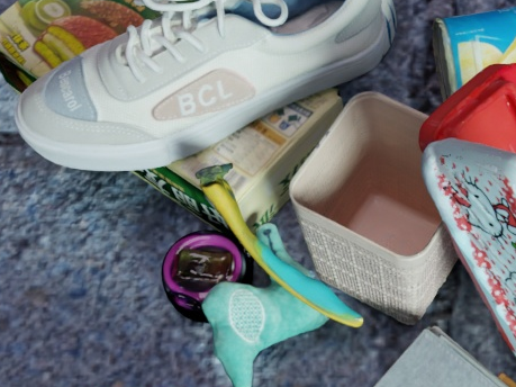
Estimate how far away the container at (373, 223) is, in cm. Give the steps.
Edge pixels: (362, 92), (412, 324)
Actual size ≈ 14.5 cm
Size in the image = √((412 − 362)² + (324 − 92)²) = 237 px
Focal length ≈ 1030 px
Depth = focal length × actual size ÷ size in the image = 1030 × 14.5 ÷ 237 = 63.0 cm
